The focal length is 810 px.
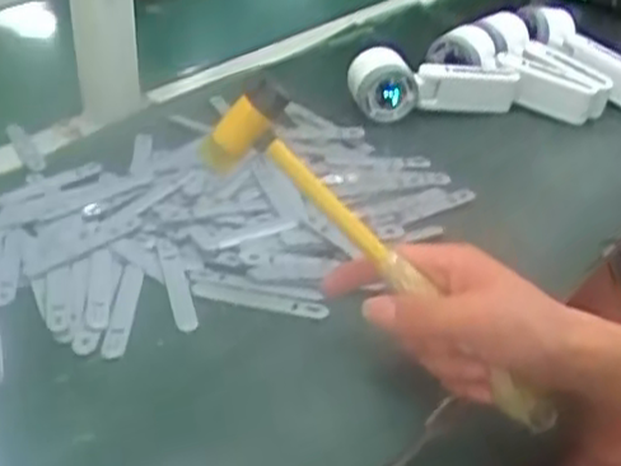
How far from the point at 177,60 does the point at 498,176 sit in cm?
52.5

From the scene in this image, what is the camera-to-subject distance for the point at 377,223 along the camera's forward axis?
0.646 metres

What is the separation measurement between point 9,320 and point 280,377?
6.88 inches

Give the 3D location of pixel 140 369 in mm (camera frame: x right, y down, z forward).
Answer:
(-106, 85, 503)

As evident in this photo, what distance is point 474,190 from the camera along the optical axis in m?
0.692

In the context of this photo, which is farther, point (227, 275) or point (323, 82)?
point (323, 82)

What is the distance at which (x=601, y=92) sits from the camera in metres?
0.824

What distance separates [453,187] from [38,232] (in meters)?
0.340

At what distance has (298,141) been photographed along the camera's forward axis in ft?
2.416

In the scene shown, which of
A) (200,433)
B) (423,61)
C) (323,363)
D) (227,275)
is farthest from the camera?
(423,61)

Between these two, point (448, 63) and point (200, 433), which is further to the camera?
point (448, 63)

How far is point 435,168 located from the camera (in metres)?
0.723

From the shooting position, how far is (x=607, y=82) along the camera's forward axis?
0.821m

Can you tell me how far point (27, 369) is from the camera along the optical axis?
0.481 m

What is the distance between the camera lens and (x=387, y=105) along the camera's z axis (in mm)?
777

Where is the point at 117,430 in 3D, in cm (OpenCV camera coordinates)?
(-11.2, 11.5, 46.9)

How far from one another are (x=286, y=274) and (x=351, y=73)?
0.274 m

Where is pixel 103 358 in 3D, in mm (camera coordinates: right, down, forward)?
(-129, 78, 505)

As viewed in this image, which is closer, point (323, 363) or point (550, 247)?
point (323, 363)

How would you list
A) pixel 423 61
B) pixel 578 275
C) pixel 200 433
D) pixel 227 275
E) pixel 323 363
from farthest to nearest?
pixel 423 61, pixel 578 275, pixel 227 275, pixel 323 363, pixel 200 433

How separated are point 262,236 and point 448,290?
0.565ft

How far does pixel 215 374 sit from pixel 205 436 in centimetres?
4.5

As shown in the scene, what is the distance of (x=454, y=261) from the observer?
0.489m
